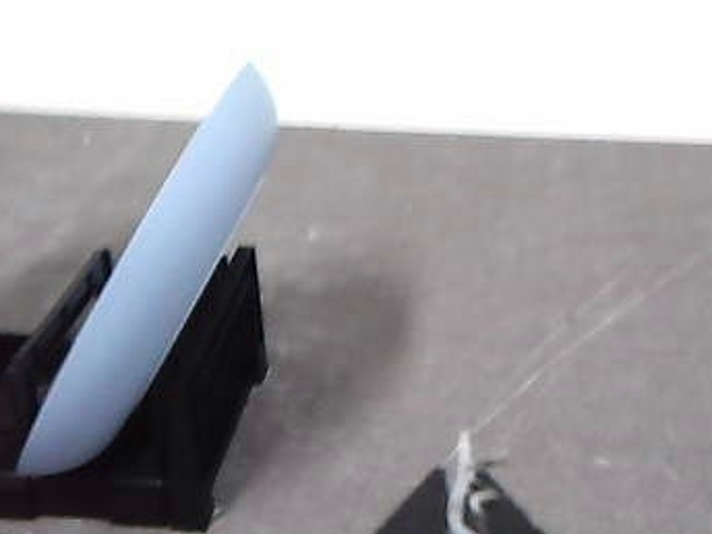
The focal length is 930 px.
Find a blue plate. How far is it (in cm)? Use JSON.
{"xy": [156, 294], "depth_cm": 31.8}
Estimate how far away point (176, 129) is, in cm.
77.3
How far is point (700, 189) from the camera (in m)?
0.711
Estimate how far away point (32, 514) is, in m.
0.407
